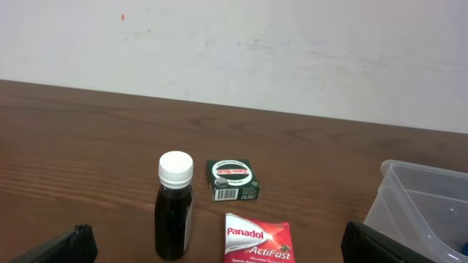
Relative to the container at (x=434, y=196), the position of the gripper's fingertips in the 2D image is lower.
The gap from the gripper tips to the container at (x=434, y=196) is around 13.4 inches.
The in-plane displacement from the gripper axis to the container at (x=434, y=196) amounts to 10.4 inches right and 4.7 inches down.
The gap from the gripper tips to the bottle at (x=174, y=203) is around 5.5 inches.
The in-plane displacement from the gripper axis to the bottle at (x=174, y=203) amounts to 1.3 inches left and 3.0 inches down.
